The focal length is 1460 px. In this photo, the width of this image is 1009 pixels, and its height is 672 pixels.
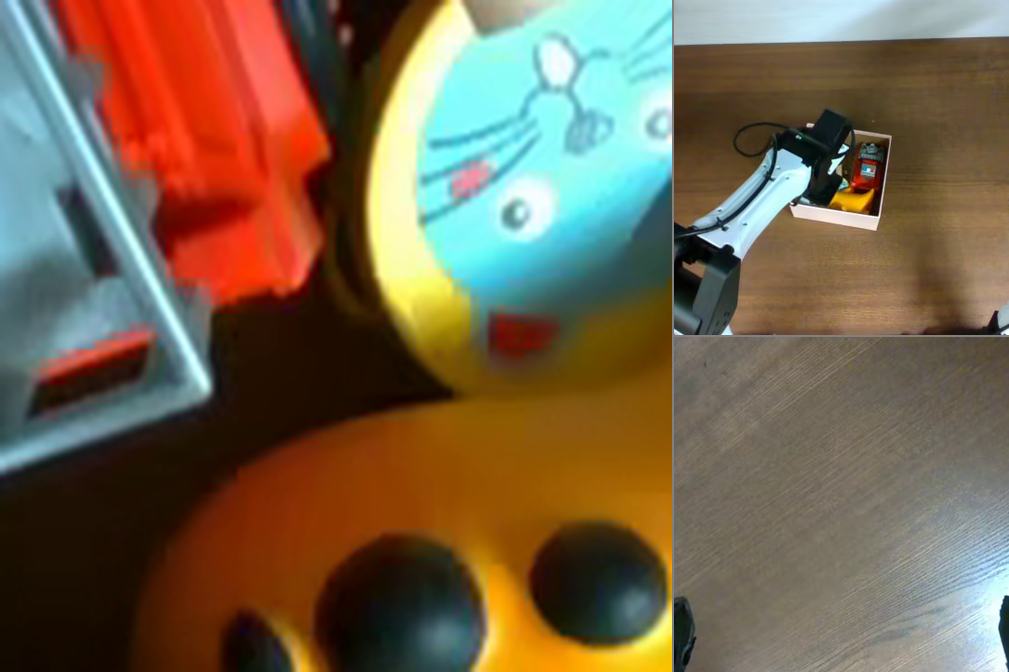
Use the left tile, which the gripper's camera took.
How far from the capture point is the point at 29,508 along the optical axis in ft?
0.536

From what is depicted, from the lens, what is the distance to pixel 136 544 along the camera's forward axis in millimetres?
163

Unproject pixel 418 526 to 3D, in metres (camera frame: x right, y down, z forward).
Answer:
(0.006, 0.015, 0.114)

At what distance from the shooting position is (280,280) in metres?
0.110

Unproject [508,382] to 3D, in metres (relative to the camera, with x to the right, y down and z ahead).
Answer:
(0.016, 0.005, 0.142)

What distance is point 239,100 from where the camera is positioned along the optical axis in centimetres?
11.2

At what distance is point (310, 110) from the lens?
0.421 feet

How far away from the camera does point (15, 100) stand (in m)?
0.087

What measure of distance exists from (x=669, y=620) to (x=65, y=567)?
0.080 meters

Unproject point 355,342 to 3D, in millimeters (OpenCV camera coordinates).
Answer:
(2, 1, 158)

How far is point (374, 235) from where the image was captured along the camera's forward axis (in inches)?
5.45

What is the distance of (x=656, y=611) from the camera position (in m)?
0.107

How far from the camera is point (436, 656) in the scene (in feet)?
0.348
